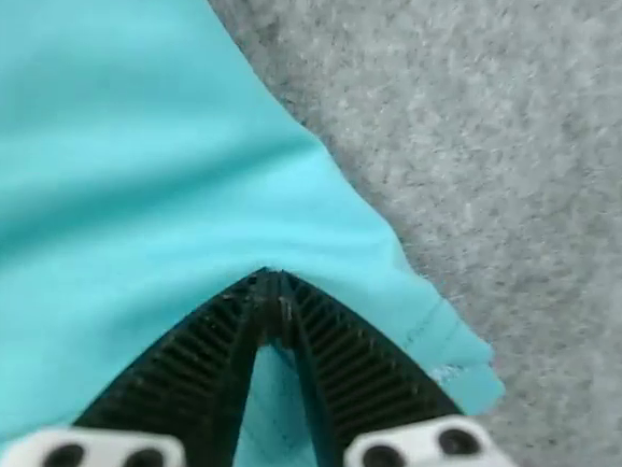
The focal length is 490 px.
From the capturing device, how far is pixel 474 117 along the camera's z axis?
0.147m

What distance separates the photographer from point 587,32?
14.4cm

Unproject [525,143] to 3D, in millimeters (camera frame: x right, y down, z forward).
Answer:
(66, -28, 151)

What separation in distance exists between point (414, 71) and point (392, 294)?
65 mm

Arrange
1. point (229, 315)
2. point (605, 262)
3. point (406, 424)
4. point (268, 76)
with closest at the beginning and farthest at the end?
point (406, 424) < point (229, 315) < point (268, 76) < point (605, 262)

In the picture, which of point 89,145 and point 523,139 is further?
point 523,139

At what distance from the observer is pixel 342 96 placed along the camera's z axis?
141 mm

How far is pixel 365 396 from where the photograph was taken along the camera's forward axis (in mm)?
91

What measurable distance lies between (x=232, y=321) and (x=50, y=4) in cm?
8.9

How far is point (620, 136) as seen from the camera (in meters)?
0.154

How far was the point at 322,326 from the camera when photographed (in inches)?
4.34

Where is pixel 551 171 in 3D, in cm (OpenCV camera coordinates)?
(7.6, -2.0, 15.5)

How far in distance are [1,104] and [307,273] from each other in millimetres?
90

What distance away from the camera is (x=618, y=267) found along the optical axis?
0.548 feet

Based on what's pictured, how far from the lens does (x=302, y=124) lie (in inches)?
5.56

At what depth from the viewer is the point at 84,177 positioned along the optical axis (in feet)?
0.420

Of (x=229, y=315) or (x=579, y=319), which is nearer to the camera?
(x=229, y=315)

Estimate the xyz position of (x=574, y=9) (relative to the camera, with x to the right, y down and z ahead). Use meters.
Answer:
(0.077, -0.066, 0.142)

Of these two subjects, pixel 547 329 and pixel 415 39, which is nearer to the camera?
pixel 415 39

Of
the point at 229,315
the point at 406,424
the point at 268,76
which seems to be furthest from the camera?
the point at 268,76

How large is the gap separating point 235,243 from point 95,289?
4.0cm

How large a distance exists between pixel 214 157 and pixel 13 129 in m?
0.051

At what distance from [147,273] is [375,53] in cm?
8.9
